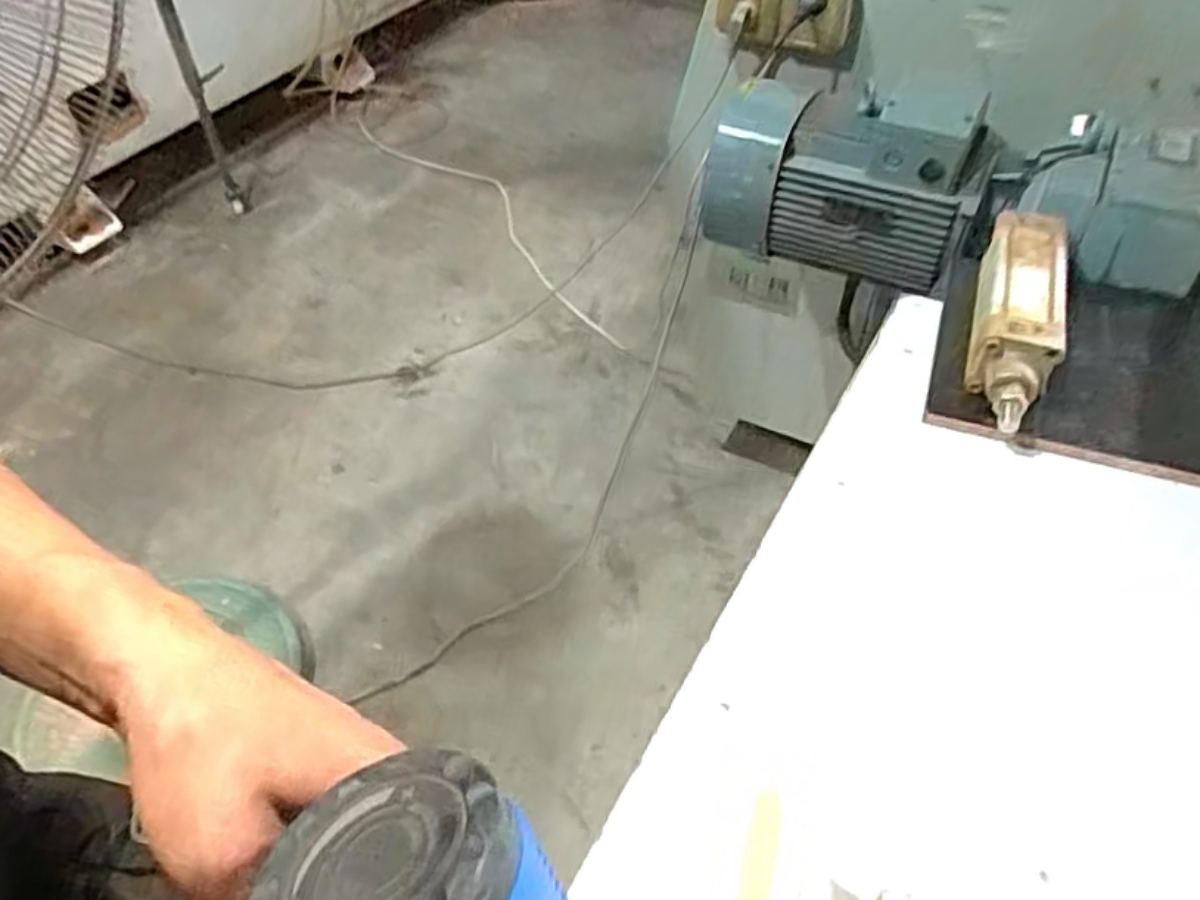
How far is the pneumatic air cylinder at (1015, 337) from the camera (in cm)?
77.4
